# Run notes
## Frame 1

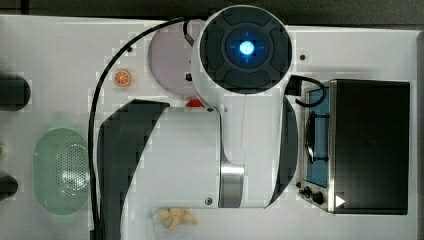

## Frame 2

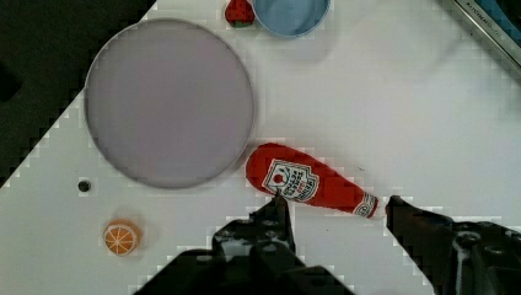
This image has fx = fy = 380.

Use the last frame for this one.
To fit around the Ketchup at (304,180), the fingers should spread 64 millimetres.
